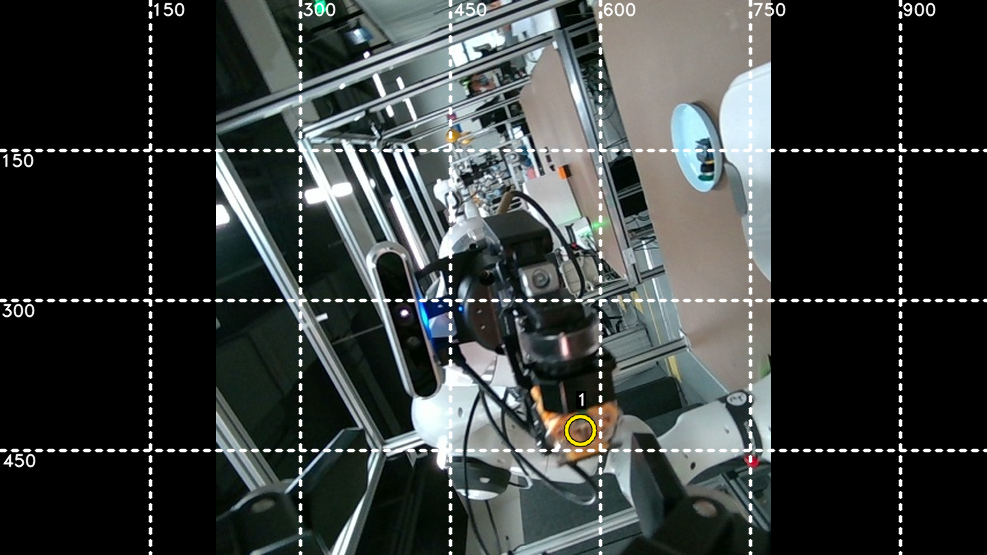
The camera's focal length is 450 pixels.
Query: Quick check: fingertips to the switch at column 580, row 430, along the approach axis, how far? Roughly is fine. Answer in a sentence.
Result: The switch at column 580, row 430 is 5 cm ahead.
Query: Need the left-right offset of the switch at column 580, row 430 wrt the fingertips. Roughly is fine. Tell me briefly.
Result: Just about 3 cm to the right.
